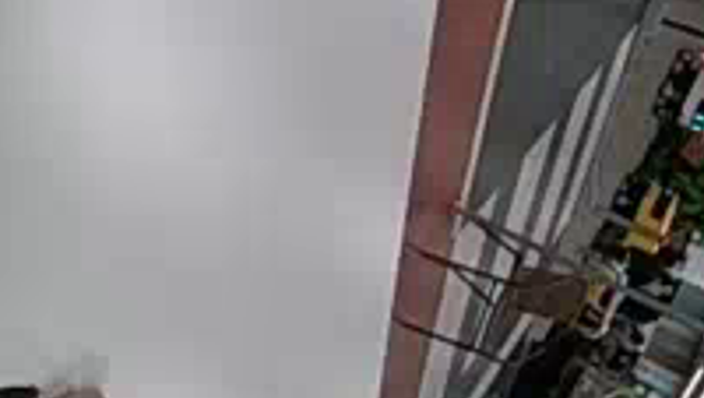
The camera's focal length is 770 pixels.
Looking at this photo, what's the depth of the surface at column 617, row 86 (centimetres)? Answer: roughly 605.5 cm
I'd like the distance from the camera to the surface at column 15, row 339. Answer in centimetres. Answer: roughly 32.9 cm
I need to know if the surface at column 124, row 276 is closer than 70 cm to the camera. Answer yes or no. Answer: yes
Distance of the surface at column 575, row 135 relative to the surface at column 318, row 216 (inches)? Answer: roughly 208.1 in
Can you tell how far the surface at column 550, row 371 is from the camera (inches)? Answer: roughly 331.4 in
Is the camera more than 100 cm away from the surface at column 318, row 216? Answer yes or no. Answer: no
